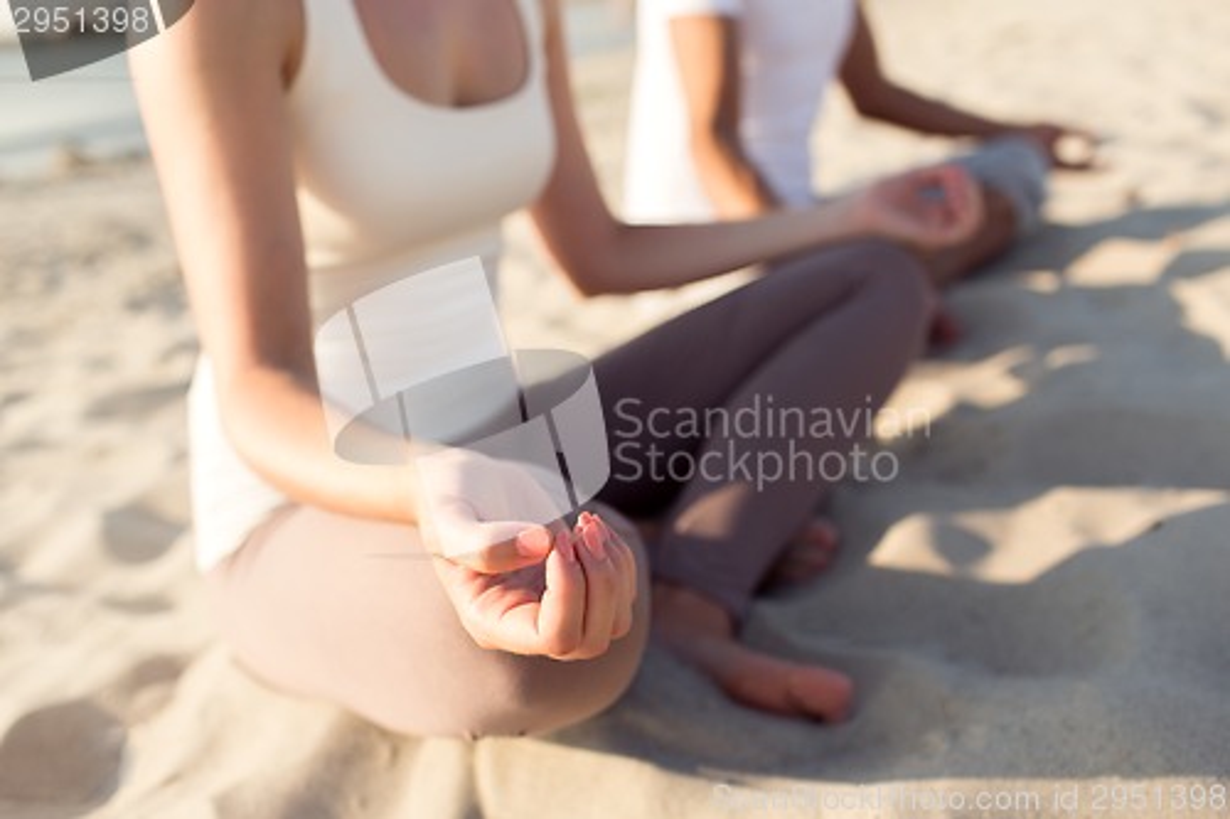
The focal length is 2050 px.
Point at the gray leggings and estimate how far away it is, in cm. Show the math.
Pixel: (709, 515)
Edge pixels: (281, 687), (931, 303)
Size in the image = sqrt((931 - 281)^2 + (687 - 303)^2) = 755 px
Physical size ≈ 58.0 cm
Depth = focal length * physical size / size in the image = 2050 * 58.0 / 755 = 157.5 cm
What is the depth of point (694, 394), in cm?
170.1
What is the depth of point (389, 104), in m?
1.475
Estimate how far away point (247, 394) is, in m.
1.304
